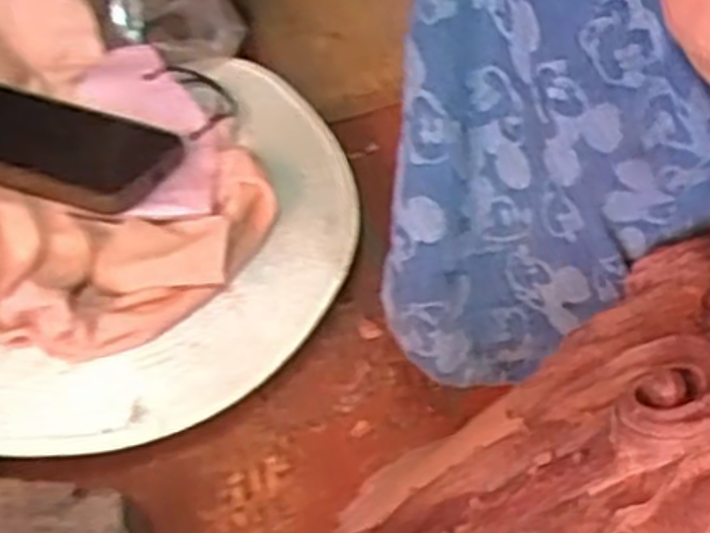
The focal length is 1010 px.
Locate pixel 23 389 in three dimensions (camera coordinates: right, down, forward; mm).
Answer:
(-166, 65, 573)

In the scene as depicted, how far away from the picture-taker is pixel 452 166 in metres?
0.421

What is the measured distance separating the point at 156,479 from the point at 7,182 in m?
0.181

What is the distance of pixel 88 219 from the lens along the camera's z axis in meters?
0.608

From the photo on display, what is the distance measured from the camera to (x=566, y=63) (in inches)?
13.92

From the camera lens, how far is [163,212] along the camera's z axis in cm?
60.9

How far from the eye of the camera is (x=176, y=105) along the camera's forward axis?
669 millimetres

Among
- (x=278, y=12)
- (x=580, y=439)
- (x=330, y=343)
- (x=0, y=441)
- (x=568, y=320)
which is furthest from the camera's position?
(x=278, y=12)

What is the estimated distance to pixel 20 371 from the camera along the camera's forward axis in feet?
1.899

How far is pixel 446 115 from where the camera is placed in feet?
1.346

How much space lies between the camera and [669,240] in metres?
0.416

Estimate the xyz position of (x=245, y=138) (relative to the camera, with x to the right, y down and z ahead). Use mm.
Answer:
(-64, -80, 674)

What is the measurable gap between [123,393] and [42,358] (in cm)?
4.5

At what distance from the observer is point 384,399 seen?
0.624 meters

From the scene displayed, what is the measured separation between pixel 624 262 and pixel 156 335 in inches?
10.46

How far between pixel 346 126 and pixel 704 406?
1.698ft

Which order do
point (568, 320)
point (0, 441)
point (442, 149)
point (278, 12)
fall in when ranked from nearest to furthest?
1. point (442, 149)
2. point (568, 320)
3. point (0, 441)
4. point (278, 12)

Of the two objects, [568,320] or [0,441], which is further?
[0,441]

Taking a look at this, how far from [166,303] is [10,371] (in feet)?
0.277

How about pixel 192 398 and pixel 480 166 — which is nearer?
pixel 480 166

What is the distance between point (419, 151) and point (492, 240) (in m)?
0.063

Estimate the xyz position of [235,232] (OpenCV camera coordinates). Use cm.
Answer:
(-6.4, -1.9, 60.8)

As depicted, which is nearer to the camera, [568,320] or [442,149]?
[442,149]
